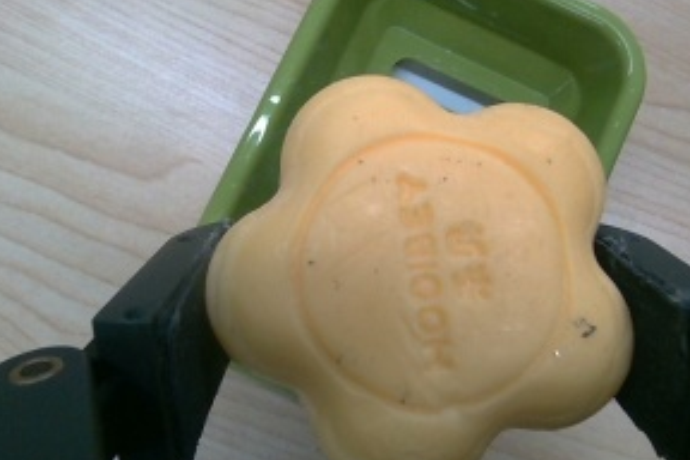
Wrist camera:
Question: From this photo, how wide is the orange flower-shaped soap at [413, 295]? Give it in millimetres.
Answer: 57 millimetres.

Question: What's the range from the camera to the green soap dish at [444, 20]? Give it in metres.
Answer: 0.159 metres.

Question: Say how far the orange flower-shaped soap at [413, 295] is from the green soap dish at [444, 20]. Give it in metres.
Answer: 0.121 metres.

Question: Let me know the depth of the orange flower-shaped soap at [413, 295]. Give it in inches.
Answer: 2.5 inches.

